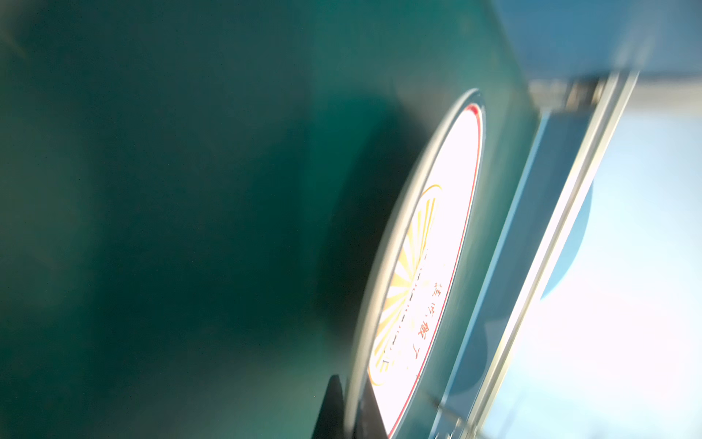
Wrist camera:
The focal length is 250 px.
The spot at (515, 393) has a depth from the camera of 0.519 m.
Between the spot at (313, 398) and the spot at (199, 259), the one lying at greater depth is the spot at (313, 398).
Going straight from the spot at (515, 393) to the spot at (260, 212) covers 0.663 m.
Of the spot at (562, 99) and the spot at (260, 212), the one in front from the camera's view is the spot at (260, 212).
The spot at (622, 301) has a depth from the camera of 0.397 m.
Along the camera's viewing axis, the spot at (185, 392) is 0.072 m out.
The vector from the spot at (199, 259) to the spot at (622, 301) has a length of 0.594 m.
